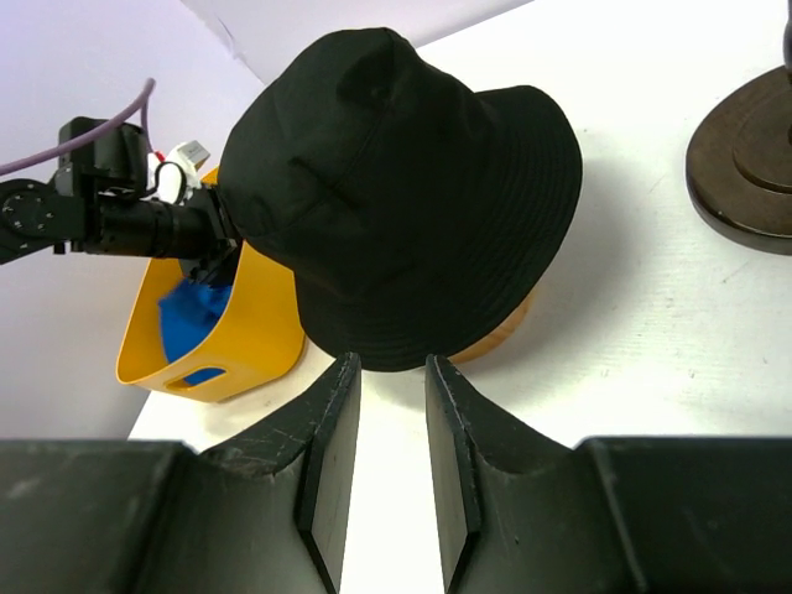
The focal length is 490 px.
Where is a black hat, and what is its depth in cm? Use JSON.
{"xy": [413, 197], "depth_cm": 27.5}
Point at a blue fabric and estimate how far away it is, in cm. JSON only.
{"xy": [191, 309], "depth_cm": 62.3}
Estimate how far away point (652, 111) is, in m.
0.417
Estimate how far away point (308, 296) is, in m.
0.410
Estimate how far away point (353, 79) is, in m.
0.264
